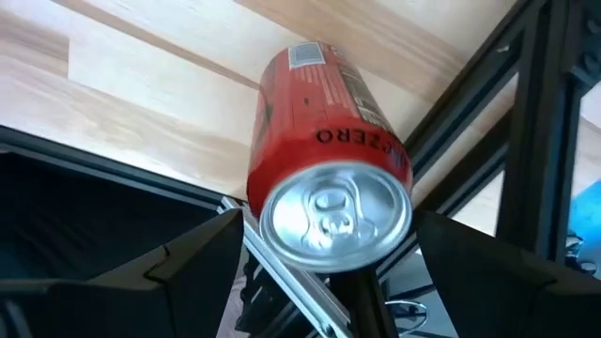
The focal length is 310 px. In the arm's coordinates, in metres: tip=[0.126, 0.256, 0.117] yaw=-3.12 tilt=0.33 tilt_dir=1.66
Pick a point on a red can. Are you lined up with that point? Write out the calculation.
Red can: at (324, 141)
Where the gripper would land: (334, 222)
Gap right in the picture ≈ -0.004 m
Gap up in the picture ≈ 0.028 m
Picture right, in the arm's axes = (cos(yaw), sin(yaw)) = (cos(-3.12), sin(-3.12)) = (-1.000, -0.022)
Picture up, in the arm's axes = (-sin(yaw), cos(yaw)) = (0.022, -1.000)
Move = gap right * picture right + gap up * picture up = -0.004 * (-1.000, -0.022) + 0.028 * (0.022, -1.000) = (0.005, -0.028) m
New position = tip + move = (0.126, 0.256) + (0.005, -0.028) = (0.131, 0.228) m
Distance to move = sqrt(0.005^2 + (-0.028)^2) = 0.028 m
Lined up (within 0.02 m)? 0.028 >= 0.02, so no
